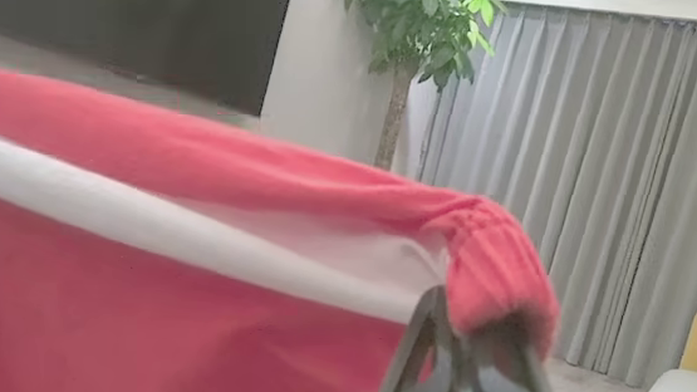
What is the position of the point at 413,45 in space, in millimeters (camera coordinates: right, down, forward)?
(354, -792, 3373)

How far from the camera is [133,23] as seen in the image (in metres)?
2.473

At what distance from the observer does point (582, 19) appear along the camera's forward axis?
3.635 metres

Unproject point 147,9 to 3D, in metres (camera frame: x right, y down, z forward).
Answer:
(-0.717, -0.673, 2.494)

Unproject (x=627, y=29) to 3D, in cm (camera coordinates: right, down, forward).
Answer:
(160.1, -97.0, 346.4)

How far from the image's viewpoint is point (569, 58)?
3643 mm

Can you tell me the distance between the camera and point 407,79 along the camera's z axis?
138.06 inches

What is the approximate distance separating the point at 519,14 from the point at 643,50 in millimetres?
836

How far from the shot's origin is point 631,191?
330.6 cm

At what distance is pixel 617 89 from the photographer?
11.293 ft

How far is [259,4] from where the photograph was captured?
9.357ft

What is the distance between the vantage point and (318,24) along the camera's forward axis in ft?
10.670

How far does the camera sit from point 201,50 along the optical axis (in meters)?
2.698
